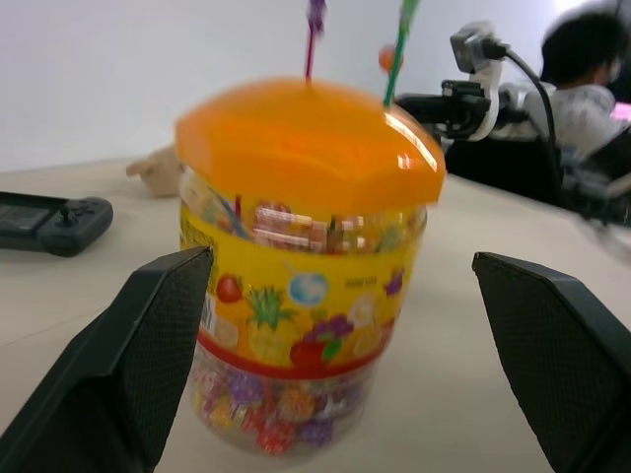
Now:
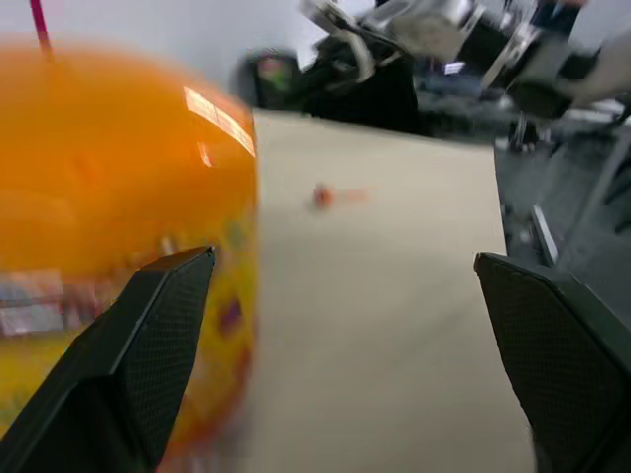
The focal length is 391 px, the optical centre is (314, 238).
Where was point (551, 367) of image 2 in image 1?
on the gripper
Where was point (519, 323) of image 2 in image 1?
on the gripper
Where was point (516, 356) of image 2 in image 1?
on the gripper
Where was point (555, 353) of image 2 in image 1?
on the gripper
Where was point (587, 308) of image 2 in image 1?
on the gripper
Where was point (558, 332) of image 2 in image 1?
on the gripper
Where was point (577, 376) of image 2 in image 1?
on the gripper
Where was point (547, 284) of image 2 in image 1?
on the gripper
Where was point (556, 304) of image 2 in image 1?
on the gripper
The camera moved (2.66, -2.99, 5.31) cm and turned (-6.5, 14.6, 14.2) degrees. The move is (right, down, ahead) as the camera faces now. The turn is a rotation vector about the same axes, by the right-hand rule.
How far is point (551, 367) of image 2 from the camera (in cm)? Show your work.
Same point in image 1: it moves with the camera, so can't triangulate
Estimated depth: about 7.0 cm
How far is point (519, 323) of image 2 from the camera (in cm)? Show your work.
Same point in image 1: it moves with the camera, so can't triangulate
Estimated depth: about 8.1 cm
